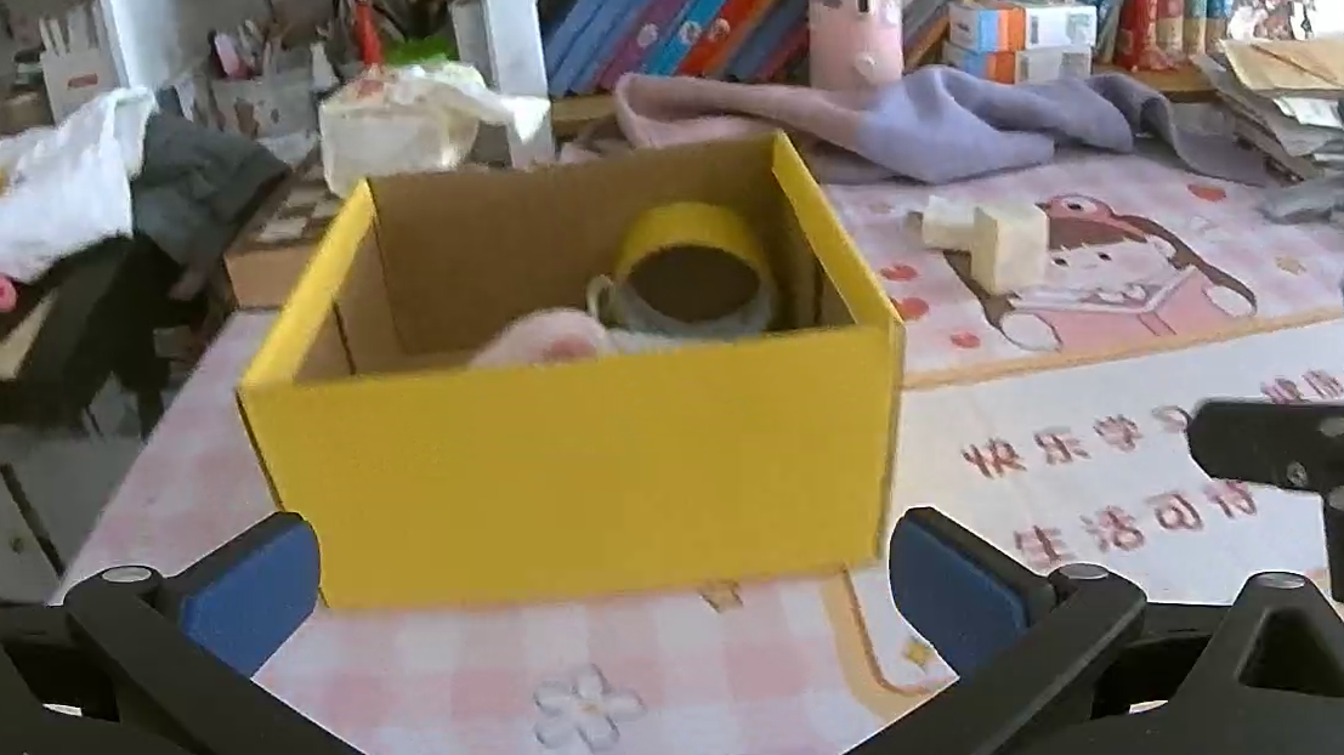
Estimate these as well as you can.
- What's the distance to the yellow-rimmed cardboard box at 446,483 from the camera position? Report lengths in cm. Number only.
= 32.3
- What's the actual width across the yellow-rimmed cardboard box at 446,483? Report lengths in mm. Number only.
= 235
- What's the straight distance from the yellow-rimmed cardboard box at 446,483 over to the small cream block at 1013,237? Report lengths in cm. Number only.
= 37.8
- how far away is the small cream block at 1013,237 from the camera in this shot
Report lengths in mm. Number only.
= 516
